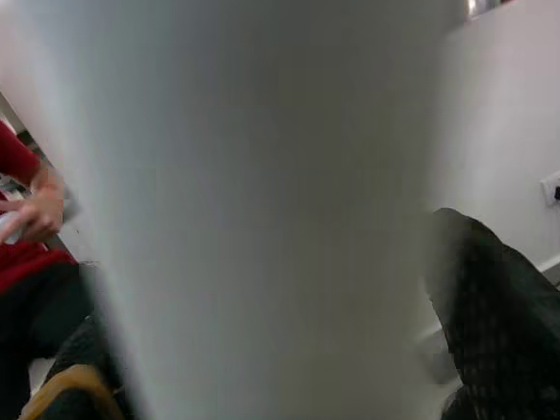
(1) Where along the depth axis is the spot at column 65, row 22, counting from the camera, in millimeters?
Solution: 54 mm.
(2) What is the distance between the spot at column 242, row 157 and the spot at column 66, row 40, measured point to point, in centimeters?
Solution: 2.9 cm.
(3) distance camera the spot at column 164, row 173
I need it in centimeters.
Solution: 5.6 cm.
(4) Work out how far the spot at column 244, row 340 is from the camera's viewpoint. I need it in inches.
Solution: 2.5 in.
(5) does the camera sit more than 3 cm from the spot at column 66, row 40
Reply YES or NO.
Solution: YES.
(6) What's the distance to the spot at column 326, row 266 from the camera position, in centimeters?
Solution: 5.9 cm.
